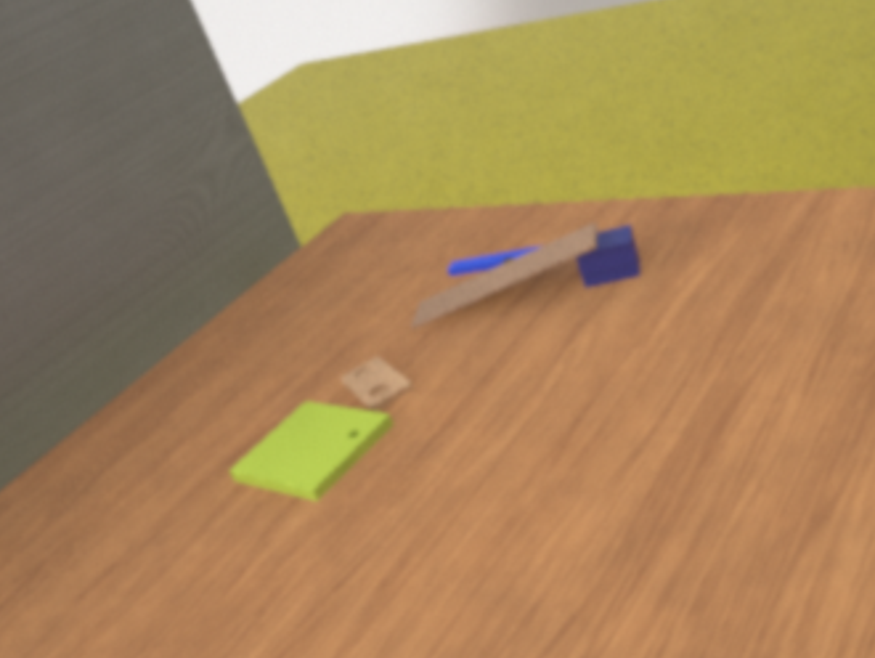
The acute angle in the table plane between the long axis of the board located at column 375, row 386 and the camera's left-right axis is 62 degrees.
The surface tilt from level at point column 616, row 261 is 89 degrees.
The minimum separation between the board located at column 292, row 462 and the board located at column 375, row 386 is 1.2cm.
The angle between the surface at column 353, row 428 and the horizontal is 2 degrees.
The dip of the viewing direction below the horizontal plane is 27 degrees.
